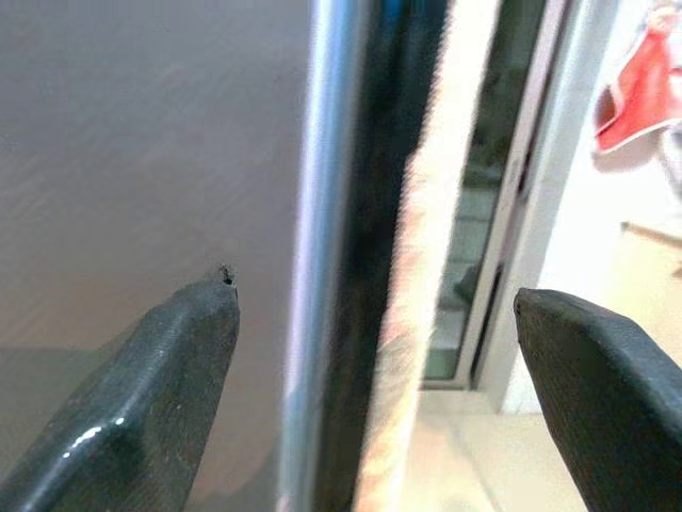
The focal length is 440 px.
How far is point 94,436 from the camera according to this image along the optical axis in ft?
0.18

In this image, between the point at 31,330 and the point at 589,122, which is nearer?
the point at 31,330

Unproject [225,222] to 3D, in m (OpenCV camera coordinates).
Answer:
(-0.030, -0.009, 0.105)

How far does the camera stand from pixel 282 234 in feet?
0.36

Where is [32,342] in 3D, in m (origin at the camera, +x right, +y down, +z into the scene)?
(-0.074, 0.019, 0.101)

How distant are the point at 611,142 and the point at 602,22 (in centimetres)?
26.7

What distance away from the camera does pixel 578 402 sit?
75 mm

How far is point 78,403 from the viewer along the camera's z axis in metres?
0.06

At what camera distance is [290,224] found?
0.11m

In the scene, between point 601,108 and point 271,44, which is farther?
point 601,108

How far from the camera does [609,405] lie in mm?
67

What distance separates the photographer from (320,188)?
0.10m

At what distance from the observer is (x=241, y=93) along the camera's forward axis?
9.7 cm

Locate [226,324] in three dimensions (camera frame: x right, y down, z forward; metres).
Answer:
(-0.025, 0.013, 0.090)

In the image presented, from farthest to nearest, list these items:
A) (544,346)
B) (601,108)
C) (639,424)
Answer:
1. (601,108)
2. (544,346)
3. (639,424)

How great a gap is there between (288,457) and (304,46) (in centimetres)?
11.5

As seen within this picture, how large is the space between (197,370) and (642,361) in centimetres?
7.1

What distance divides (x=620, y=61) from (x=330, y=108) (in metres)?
1.14

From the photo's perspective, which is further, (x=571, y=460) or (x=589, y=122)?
(x=589, y=122)

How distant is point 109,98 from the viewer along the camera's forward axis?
0.299 feet

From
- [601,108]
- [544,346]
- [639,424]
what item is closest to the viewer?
[639,424]

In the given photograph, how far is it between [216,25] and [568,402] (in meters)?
0.10
